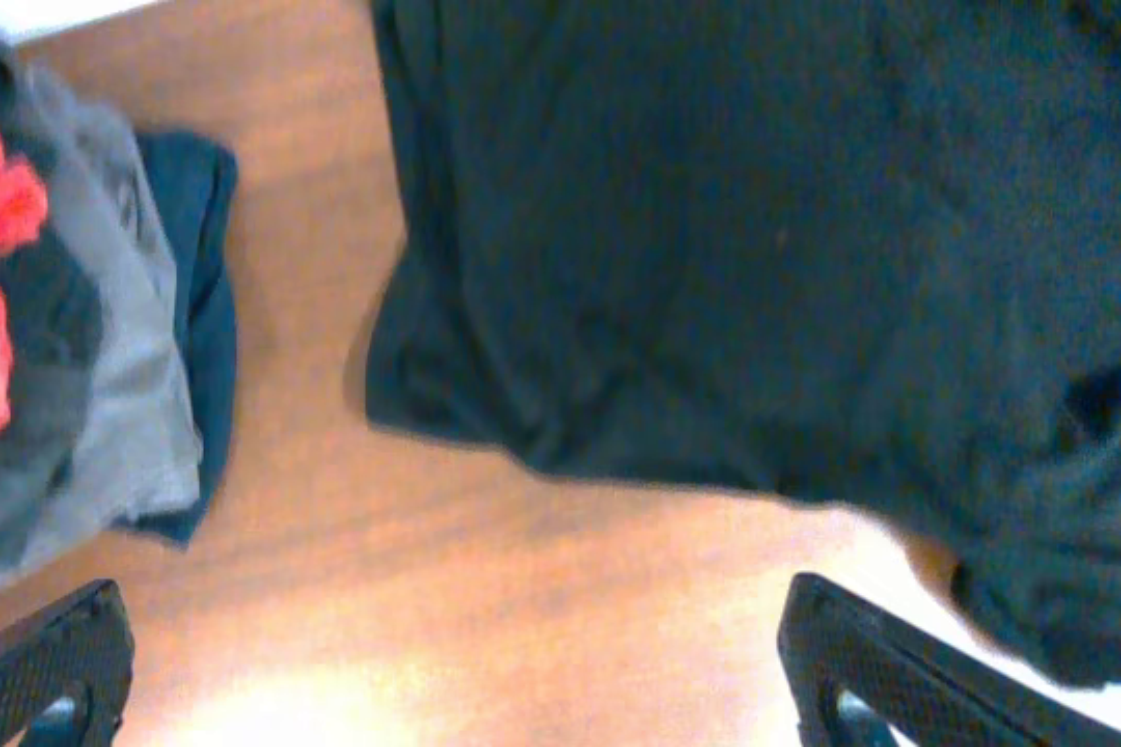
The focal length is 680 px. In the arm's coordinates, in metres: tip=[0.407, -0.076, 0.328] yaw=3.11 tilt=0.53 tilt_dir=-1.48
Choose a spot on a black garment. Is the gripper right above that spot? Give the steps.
Black garment: pixel (756, 283)
Spot straight below the gripper: (499, 466)
Offset right in the image ≈ 0.163 m
Offset up in the image ≈ 0.117 m
Image right, in the arm's axes = (cos(yaw), sin(yaw)) = (cos(3.11), sin(3.11)) = (-1.000, 0.032)
Image up, in the arm's axes = (-sin(yaw), cos(yaw)) = (-0.032, -1.000)
Move = offset right · image right + offset up · image up = 0.163 · (-1.000, 0.032) + 0.117 · (-0.032, -1.000) = (-0.167, -0.112) m
Target = tip + move = (0.407, -0.076) + (-0.167, -0.112) = (0.240, -0.188) m
Length of the move = √((-0.167)² + (-0.112)²) = 0.201 m
Lined up (within 0.02 m)? 0.201 ≥ 0.02, so no
